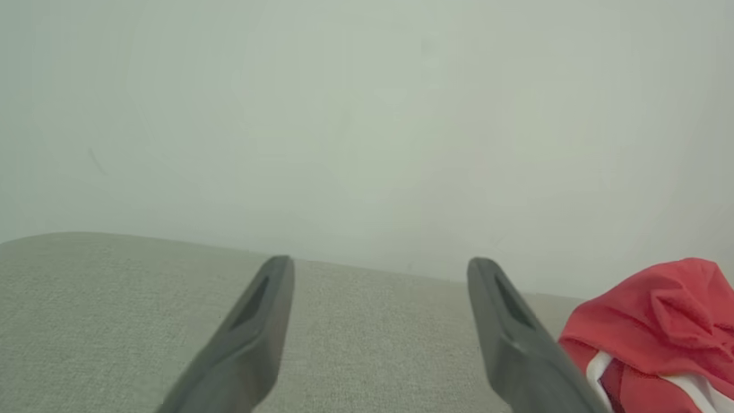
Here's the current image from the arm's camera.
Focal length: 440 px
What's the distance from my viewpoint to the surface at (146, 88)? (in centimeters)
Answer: 55.8 cm
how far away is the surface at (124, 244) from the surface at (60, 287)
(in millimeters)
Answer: 104 mm
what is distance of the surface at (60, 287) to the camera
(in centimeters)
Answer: 34.3 cm
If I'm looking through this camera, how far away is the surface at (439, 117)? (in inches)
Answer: 23.8 in
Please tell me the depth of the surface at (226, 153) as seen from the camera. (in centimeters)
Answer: 59.0 cm
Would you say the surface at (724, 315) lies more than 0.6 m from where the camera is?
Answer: No
